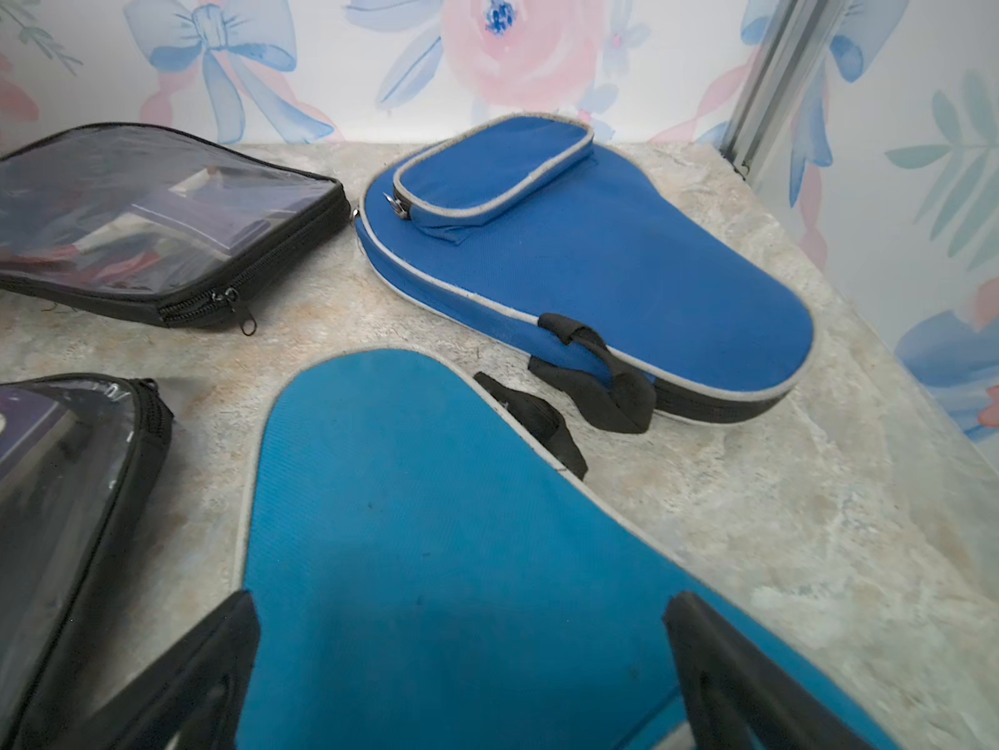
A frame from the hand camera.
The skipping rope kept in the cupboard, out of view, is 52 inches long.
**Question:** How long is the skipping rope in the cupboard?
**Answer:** 52 inches

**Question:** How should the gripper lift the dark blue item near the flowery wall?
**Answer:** Grip it by the black fabric handle on its side and lift it gently.

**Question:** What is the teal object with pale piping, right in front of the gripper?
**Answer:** It looks like a fabric case for a table tennis bat.

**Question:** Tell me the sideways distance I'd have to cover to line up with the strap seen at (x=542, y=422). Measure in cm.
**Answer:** 2.9cm right

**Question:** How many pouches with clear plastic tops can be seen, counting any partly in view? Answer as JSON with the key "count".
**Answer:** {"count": 2}

